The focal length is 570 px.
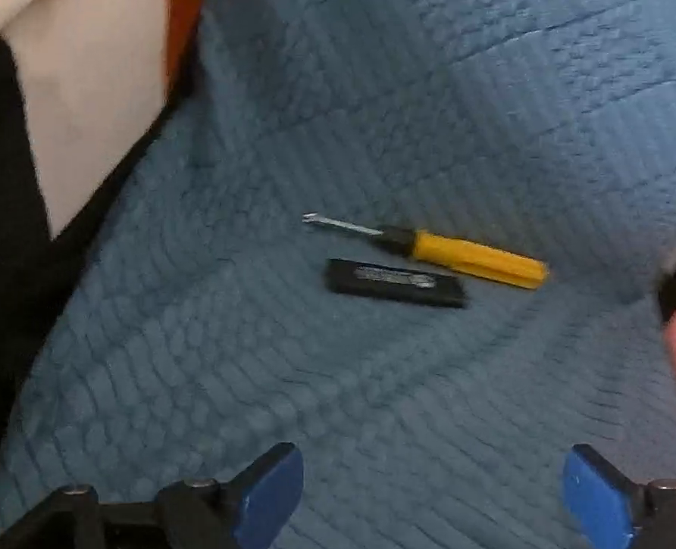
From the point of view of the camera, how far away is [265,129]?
0.325 m

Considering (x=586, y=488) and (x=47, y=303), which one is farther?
(x=47, y=303)

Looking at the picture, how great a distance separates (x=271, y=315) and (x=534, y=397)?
15.1 cm

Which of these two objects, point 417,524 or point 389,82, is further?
point 389,82

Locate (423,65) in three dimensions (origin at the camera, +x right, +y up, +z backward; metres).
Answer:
(0.046, 0.123, -0.314)

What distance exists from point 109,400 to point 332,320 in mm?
124

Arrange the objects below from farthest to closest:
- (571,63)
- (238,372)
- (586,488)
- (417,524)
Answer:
(571,63) > (238,372) > (417,524) > (586,488)

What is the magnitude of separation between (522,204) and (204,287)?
20.8 cm

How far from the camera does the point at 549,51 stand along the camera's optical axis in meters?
0.302

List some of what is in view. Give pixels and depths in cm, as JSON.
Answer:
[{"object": "blue quilted bedcover", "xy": [436, 75], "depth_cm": 31.7}, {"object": "yellow-handled screwdriver", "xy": [464, 253], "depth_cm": 35.6}]

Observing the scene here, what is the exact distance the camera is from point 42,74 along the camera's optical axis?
0.607 feet

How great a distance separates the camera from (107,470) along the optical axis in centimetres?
20.2

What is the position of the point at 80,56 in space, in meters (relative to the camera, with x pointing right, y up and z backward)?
(-0.110, 0.091, -0.207)

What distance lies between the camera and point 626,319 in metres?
0.367

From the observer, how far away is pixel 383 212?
35.5 cm

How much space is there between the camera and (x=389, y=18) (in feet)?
0.979

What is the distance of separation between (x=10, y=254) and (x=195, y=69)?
0.164 metres

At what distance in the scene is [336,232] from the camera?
0.349 metres
